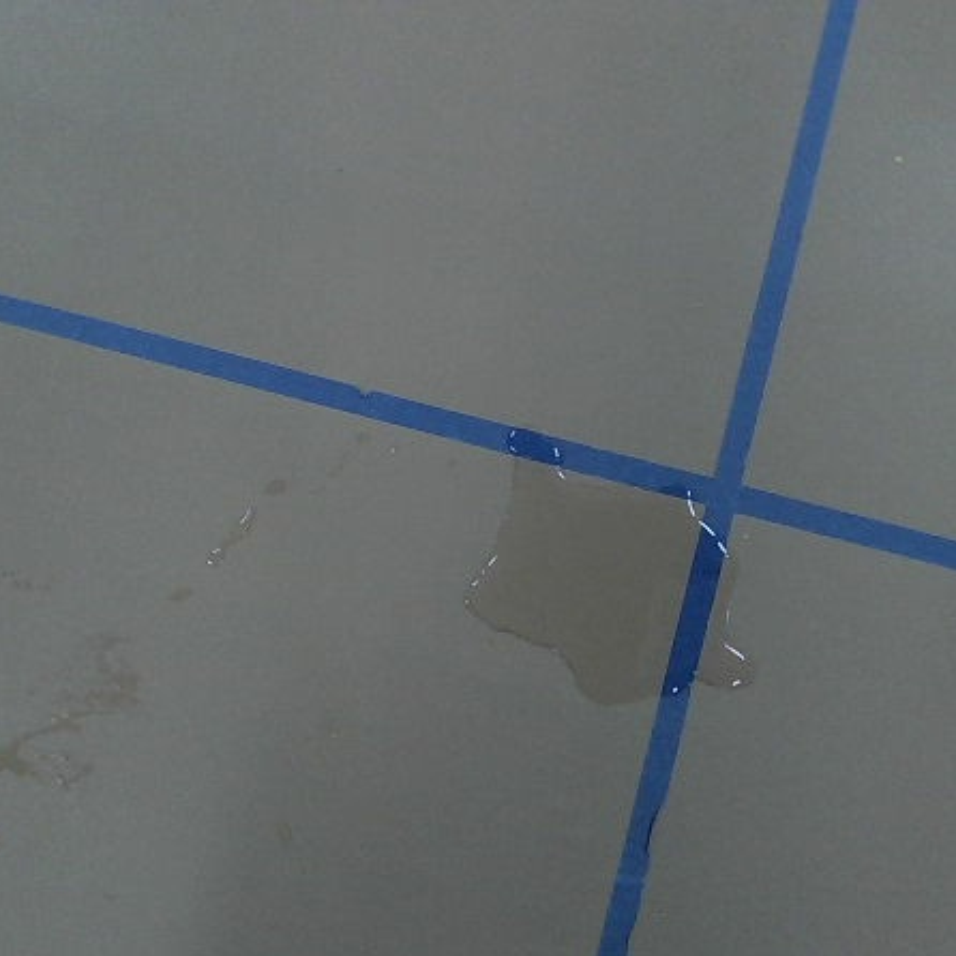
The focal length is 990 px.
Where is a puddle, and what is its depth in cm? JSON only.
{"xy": [601, 603], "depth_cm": 34.9}
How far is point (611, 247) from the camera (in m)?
0.360
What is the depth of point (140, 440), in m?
0.359
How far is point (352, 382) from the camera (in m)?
0.359
